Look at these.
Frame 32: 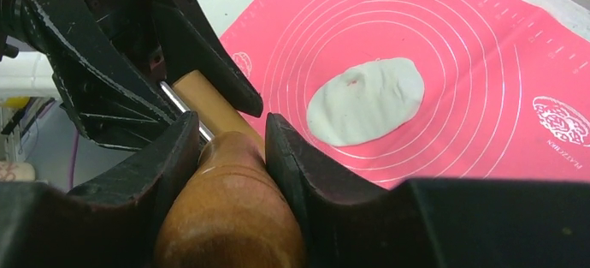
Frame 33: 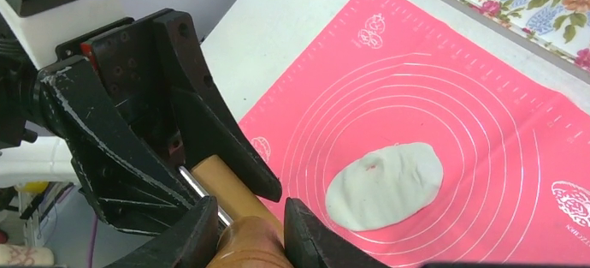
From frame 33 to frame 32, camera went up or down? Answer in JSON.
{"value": "down"}
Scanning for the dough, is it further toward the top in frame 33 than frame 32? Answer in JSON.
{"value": "no"}
